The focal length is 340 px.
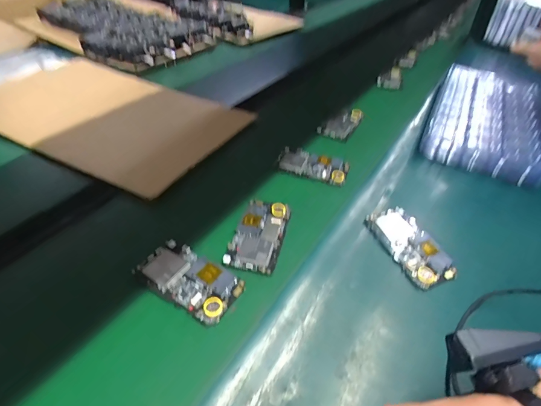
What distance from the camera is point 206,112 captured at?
0.706 metres

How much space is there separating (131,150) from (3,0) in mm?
1046

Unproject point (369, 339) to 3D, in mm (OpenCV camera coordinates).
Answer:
(107, 146, 358)

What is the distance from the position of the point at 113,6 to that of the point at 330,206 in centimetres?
103.4

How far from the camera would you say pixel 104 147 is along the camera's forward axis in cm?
63.9

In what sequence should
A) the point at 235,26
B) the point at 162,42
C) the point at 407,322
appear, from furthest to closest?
the point at 235,26
the point at 162,42
the point at 407,322

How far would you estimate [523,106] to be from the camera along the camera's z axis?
0.701m

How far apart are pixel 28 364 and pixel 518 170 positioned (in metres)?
0.855

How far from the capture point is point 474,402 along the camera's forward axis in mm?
239

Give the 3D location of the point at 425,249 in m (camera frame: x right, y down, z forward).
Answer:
(0.210, 0.062, 0.444)

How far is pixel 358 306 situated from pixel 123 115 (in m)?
0.536

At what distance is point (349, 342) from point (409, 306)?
89 millimetres

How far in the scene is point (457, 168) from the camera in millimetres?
575

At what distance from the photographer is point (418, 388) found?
323 mm

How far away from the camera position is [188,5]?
1.249 m

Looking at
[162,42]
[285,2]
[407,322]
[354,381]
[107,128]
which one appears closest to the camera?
[354,381]

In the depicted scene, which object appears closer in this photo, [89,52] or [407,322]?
[407,322]

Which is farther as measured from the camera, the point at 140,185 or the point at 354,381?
the point at 140,185

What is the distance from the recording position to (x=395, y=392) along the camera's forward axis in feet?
1.049

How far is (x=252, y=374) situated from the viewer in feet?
1.071

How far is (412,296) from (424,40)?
1127 mm

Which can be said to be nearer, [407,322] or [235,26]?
[407,322]

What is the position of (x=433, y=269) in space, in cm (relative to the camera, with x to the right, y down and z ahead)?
(21.0, 8.5, 42.3)
